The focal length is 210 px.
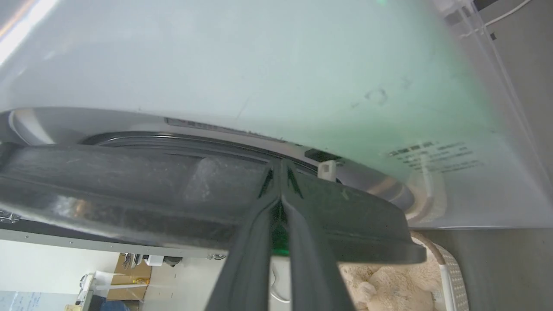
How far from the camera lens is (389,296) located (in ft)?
1.349

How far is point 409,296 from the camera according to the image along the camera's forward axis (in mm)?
402

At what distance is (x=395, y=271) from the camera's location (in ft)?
1.409

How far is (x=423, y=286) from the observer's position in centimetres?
40.9

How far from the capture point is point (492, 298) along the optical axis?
0.365 meters

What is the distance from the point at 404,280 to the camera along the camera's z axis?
42.5 centimetres

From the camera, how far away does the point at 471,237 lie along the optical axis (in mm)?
418

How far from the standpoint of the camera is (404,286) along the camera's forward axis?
16.33 inches

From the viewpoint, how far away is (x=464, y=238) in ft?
1.401
